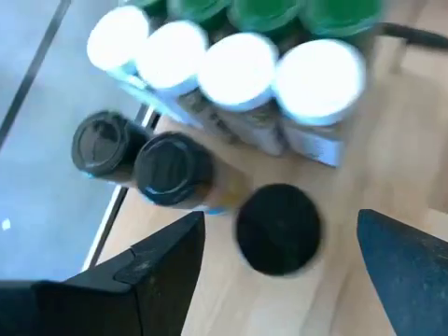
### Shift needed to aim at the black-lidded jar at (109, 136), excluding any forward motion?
9.7 cm to the left / 1.4 cm up.

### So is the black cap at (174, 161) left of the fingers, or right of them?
Left.

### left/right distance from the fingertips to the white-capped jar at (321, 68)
2.2 cm to the right.

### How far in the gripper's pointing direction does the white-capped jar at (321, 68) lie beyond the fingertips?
6.1 cm.

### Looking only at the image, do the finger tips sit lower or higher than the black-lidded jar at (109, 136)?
Lower.

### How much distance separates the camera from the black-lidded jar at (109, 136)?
17.8 cm.

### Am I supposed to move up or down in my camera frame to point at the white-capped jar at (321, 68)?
Up.

